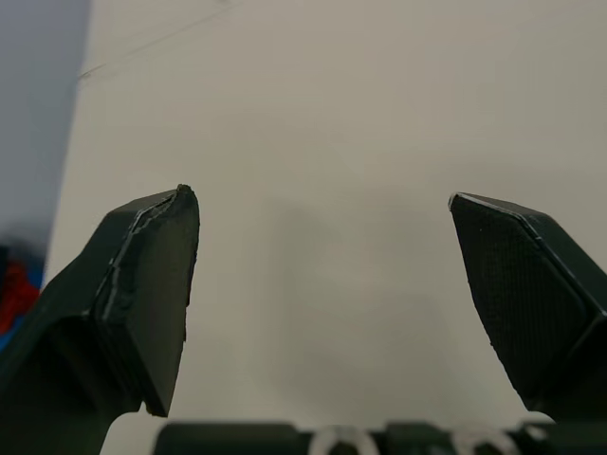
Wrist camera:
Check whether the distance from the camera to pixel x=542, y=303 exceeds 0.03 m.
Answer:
yes
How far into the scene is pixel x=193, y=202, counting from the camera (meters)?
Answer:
0.094 m
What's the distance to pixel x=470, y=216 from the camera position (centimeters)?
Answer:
8.7 cm
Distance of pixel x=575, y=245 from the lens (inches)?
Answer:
2.6 in
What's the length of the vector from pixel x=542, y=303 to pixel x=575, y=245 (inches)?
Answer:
0.5 in
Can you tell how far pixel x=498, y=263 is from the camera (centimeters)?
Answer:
7.6 cm
